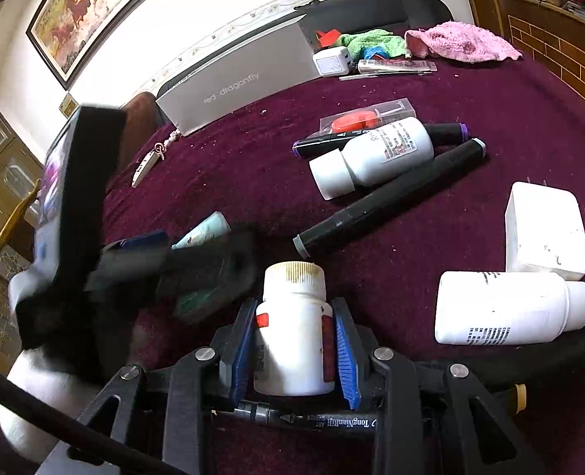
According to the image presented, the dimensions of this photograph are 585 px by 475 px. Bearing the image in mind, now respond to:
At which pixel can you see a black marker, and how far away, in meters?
[305, 420], 0.083 meters

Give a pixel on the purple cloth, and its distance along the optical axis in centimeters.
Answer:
(264, 169), 23.1 centimeters

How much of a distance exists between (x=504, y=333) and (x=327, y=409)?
74mm

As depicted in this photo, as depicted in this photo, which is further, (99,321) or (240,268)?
(240,268)

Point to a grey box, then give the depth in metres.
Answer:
(239, 86), 0.339 metres

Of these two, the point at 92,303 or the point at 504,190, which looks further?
the point at 504,190

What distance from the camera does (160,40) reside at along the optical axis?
3.728ft

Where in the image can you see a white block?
(546,231)

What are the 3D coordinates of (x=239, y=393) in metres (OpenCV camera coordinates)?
(-0.017, 0.049, 0.069)

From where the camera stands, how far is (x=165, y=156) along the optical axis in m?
0.41

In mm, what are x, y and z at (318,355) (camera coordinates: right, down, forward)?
(10, 44, 87)

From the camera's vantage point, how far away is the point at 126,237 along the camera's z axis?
300 millimetres

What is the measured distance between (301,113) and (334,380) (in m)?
0.27

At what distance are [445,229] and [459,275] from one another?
4.9 centimetres

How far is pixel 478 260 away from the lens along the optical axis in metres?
0.10

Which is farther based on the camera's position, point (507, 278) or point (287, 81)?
point (287, 81)

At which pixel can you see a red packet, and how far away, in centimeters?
(359,121), 19.5 centimeters

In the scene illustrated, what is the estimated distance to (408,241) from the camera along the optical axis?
12.8 cm

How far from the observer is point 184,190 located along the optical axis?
0.29m

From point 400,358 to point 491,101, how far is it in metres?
0.24

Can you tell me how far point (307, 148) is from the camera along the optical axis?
20.6 centimetres

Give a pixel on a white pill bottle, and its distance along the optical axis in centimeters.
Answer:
[294, 331], 9.1 centimeters

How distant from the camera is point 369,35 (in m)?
0.33
